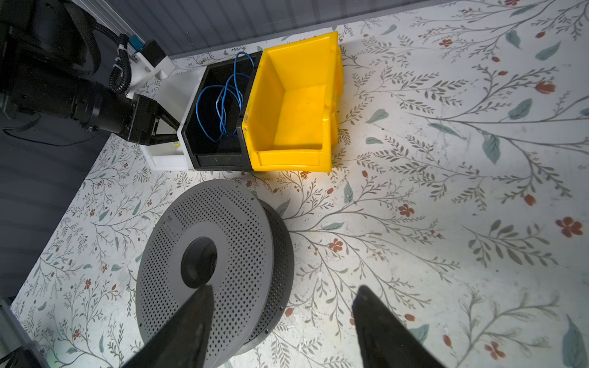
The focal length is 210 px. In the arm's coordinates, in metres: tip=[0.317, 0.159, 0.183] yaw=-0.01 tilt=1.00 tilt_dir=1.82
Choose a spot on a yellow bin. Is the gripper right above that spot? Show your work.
Yellow bin: pixel (289, 125)
Where the gripper would land: (337, 295)
Gap right in the picture ≈ -0.049 m
Gap up in the picture ≈ 0.242 m
Picture right, in the arm's axes = (cos(yaw), sin(yaw)) = (cos(-0.01), sin(-0.01)) = (1.000, -0.010)
Picture up, in the arm's axes = (-sin(yaw), cos(yaw)) = (0.010, 1.000)
Move = gap right · picture right + gap up · picture up = -0.049 · (1.000, -0.010) + 0.242 · (0.010, 1.000) = (-0.047, 0.242) m
Goal = tip + move = (0.317, 0.159) + (-0.047, 0.242) = (0.270, 0.401) m
Length of the move = √((-0.047)² + 0.242²) = 0.247 m
Lined up (within 0.02 m)? 0.247 ≥ 0.02, so no
